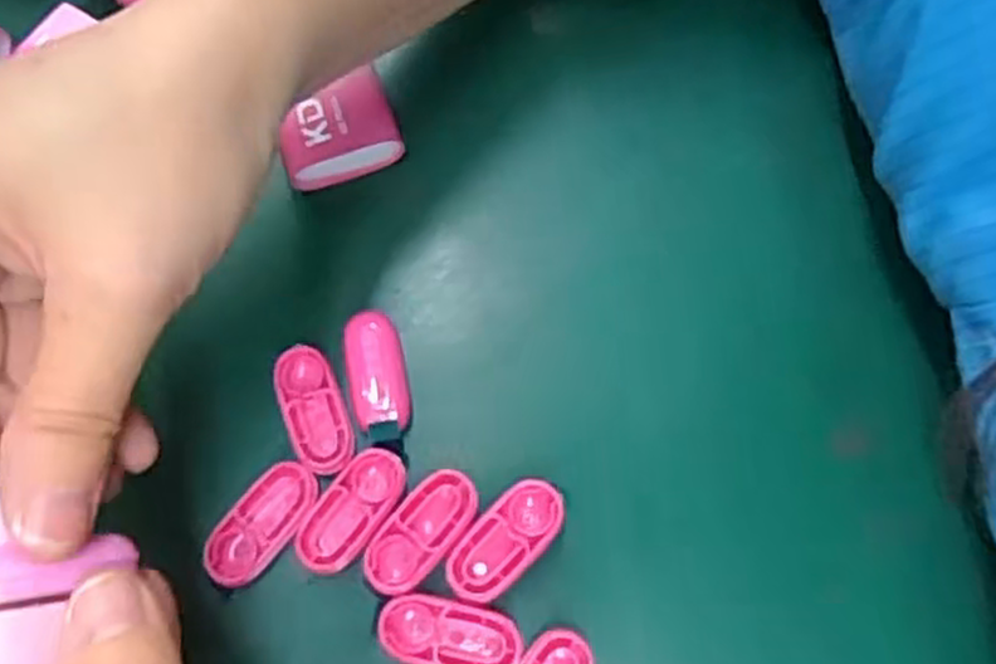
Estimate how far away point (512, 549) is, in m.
0.229
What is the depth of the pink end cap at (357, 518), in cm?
23.7
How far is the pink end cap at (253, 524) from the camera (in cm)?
23.7
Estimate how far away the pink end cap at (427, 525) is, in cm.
23.2
